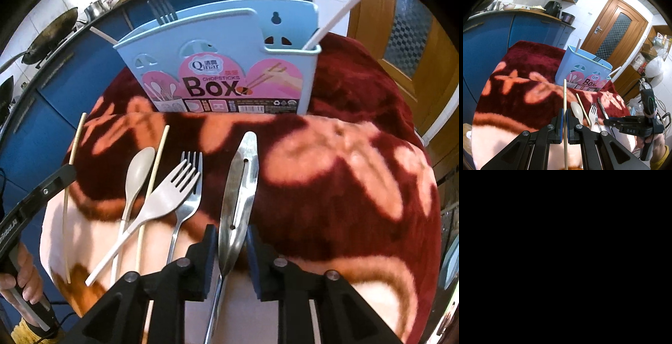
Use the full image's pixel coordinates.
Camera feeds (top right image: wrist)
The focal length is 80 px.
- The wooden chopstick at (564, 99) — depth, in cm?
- 12.9 cm
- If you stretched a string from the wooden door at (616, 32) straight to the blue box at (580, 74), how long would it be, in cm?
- 147.9 cm
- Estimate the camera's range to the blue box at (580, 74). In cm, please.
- 21.7 cm
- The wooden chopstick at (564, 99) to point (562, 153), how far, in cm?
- 10.3 cm
